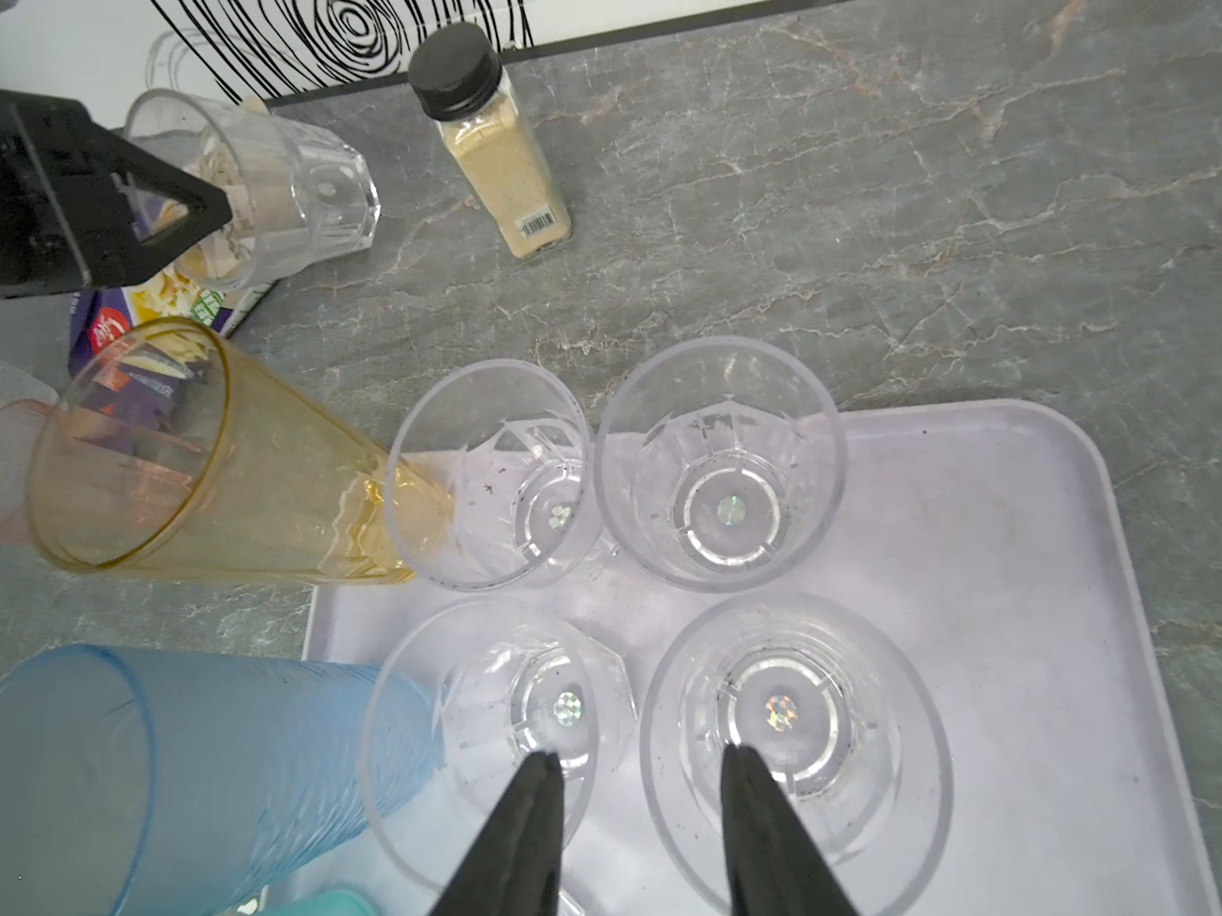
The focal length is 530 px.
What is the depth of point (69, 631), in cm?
34.4
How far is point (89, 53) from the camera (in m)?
0.48
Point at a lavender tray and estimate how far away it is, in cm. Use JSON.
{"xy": [1005, 575], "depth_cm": 22.5}
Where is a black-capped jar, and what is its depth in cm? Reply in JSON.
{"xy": [499, 164], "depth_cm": 27.7}
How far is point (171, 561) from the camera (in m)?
0.17
